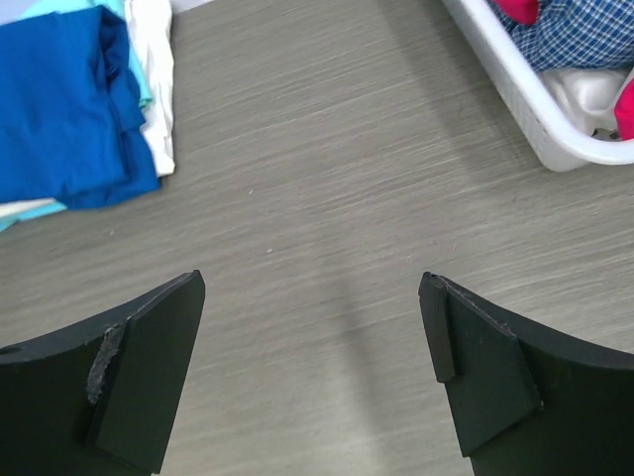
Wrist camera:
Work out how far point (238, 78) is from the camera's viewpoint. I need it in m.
I'd estimate 0.423 meters.
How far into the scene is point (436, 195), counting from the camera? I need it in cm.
Its depth is about 34.2 centimeters.
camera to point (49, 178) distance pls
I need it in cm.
Roughly 34.6 centimeters.
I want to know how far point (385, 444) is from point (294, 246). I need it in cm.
The distance is about 17.8 centimeters.
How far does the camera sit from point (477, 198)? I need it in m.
About 0.334 meters from the camera.
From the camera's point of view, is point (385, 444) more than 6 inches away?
Yep.
